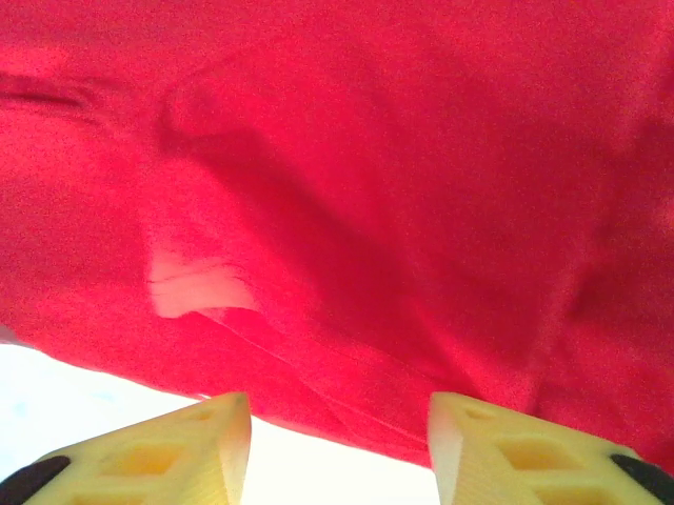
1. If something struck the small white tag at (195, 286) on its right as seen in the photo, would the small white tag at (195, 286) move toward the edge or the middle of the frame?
The edge.
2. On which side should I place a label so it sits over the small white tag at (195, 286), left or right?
Left.
